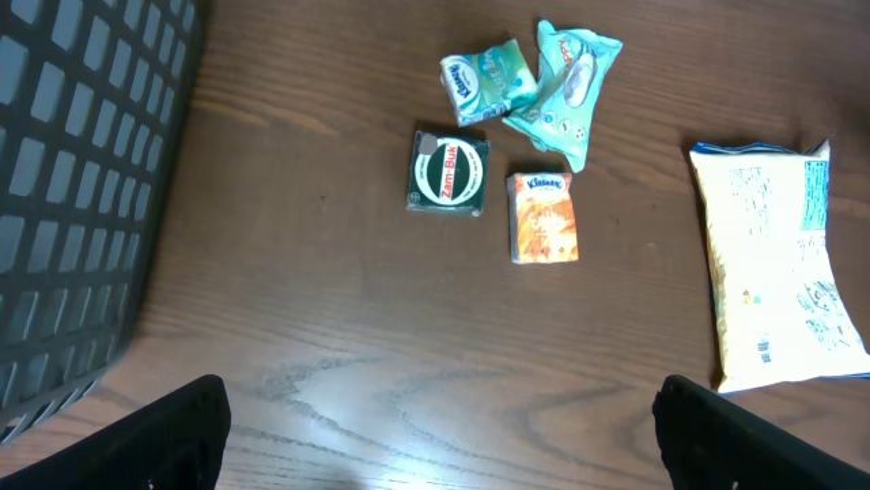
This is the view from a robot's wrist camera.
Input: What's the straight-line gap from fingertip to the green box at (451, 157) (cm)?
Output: 28.7
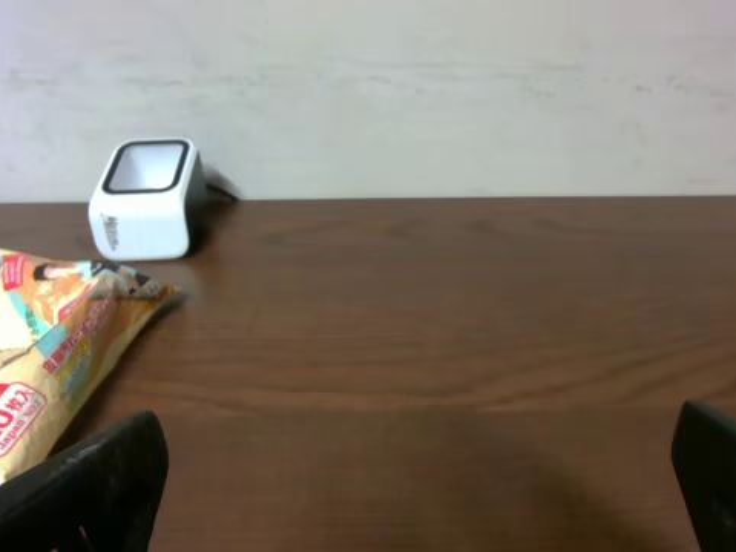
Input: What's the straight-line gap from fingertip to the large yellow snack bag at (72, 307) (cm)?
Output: 32.0
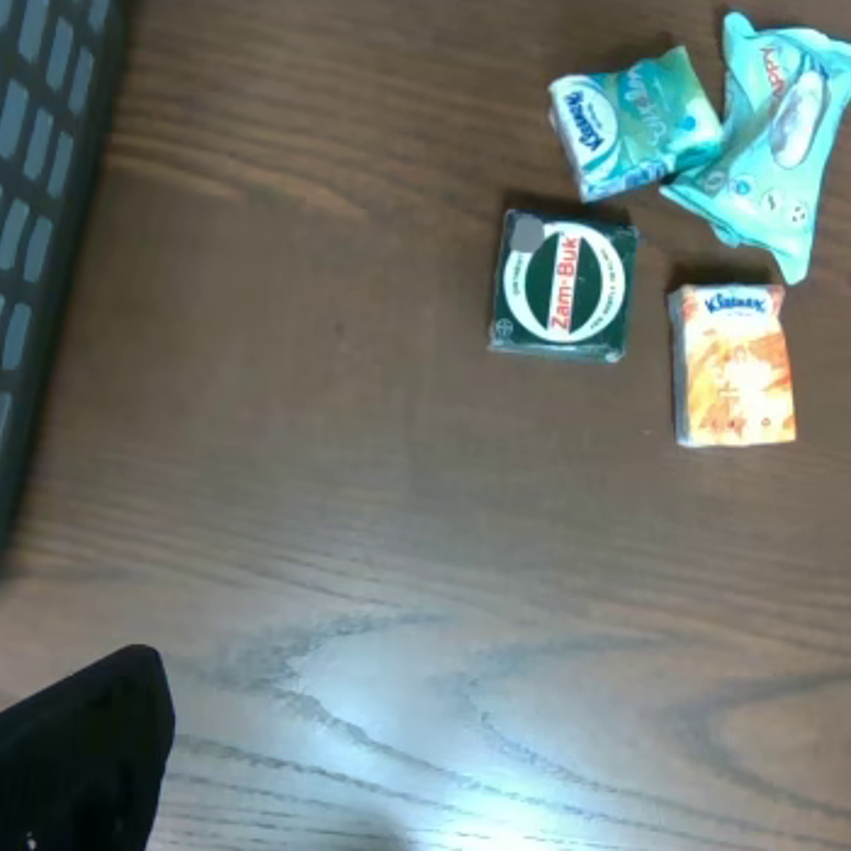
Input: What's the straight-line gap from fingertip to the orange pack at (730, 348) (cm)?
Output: 28.2
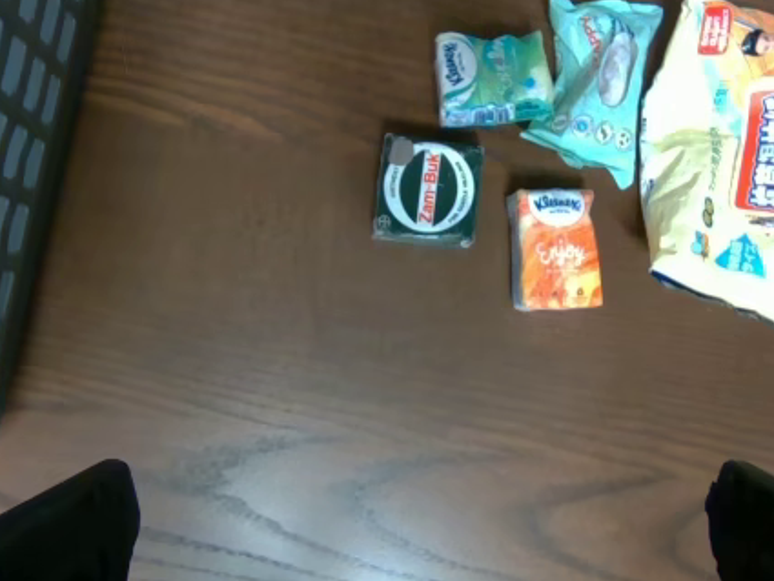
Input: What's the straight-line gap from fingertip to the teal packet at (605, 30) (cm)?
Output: 35.6
